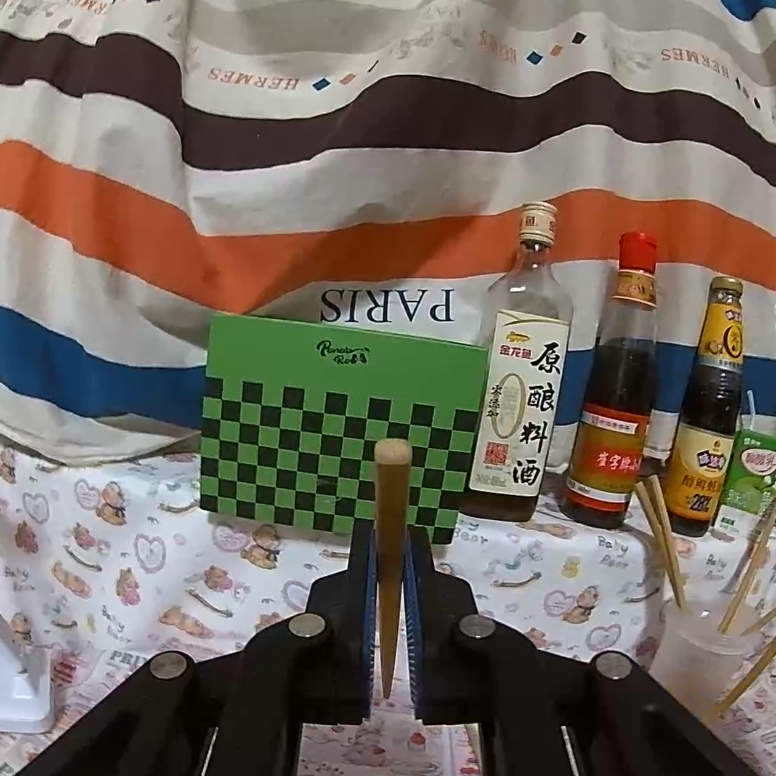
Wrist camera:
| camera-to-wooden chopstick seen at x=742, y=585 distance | 11 inches |
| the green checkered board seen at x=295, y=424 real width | 7 inches |
